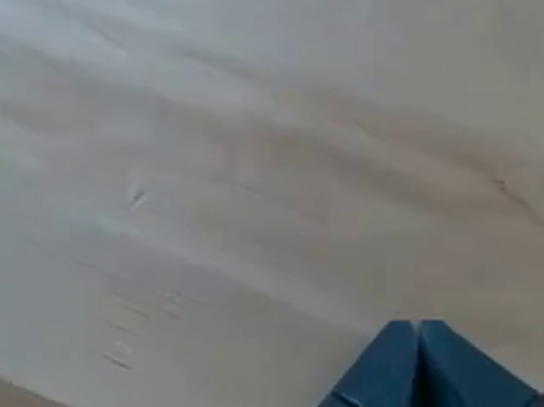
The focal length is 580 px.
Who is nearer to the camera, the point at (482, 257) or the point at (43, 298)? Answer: the point at (482, 257)
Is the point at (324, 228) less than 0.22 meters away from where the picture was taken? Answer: yep
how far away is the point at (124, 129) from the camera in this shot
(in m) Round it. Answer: approximately 0.10 meters
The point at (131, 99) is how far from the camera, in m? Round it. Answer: approximately 0.10 meters
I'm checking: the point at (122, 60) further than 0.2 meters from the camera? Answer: nope
